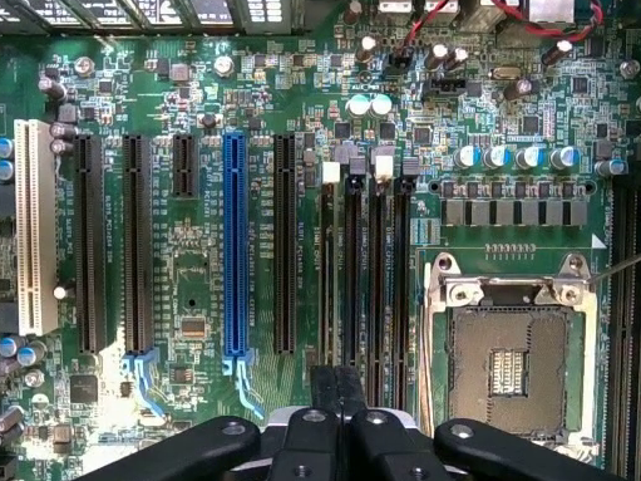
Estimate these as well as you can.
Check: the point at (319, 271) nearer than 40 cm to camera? Yes
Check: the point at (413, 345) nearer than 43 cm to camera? Yes
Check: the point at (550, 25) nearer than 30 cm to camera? Yes
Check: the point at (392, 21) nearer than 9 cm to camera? No
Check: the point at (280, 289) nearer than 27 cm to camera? Yes
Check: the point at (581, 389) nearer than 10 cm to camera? No
